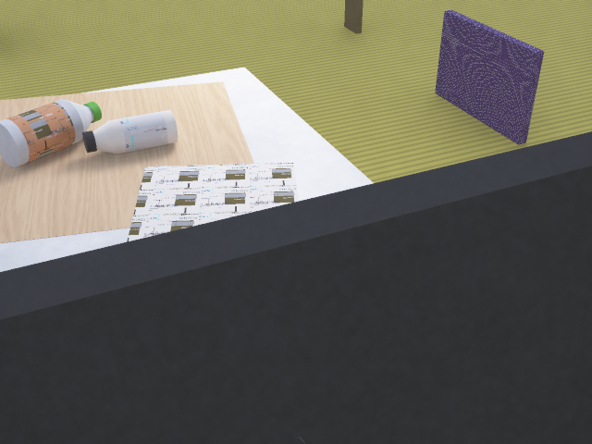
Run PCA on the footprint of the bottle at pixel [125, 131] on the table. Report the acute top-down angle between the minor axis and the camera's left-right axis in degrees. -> 65 deg
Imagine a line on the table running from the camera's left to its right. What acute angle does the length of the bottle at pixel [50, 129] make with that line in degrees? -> 50 deg
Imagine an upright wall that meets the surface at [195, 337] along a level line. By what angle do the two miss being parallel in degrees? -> 0 deg
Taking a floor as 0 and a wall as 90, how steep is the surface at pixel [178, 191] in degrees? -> 0 deg
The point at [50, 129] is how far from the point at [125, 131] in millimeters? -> 103 mm
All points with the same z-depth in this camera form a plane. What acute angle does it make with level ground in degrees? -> 57 deg
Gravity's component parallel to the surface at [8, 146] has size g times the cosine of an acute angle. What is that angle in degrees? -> 0 deg
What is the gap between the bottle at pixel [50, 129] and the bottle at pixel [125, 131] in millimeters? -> 16 mm
